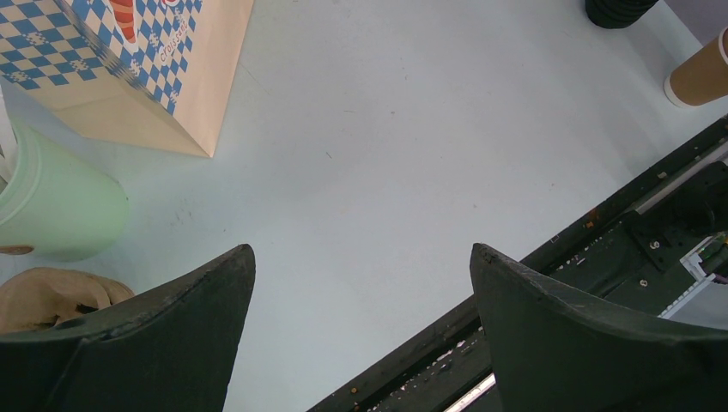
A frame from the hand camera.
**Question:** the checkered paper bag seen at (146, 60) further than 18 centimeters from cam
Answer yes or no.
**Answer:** Yes

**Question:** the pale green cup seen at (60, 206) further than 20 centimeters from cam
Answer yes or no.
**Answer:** Yes

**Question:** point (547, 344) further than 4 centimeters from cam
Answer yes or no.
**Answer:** Yes

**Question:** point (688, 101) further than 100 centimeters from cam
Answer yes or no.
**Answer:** No

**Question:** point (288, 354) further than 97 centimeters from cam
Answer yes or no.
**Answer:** No

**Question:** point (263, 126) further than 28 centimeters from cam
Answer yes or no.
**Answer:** Yes

